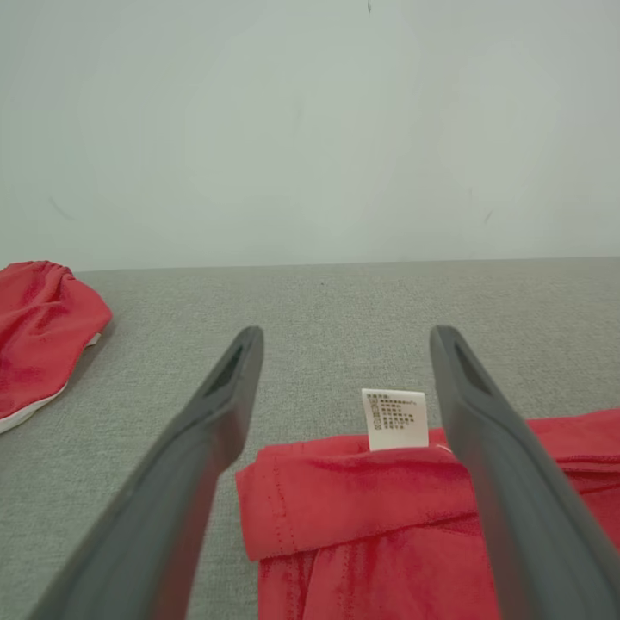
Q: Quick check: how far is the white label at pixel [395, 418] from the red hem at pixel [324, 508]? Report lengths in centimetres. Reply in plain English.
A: Around 4.5 centimeters.
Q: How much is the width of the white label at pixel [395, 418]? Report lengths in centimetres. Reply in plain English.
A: It's about 2.5 centimeters across.
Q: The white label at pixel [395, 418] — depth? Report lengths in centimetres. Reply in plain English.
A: Roughly 17.4 centimeters from the viewpoint.
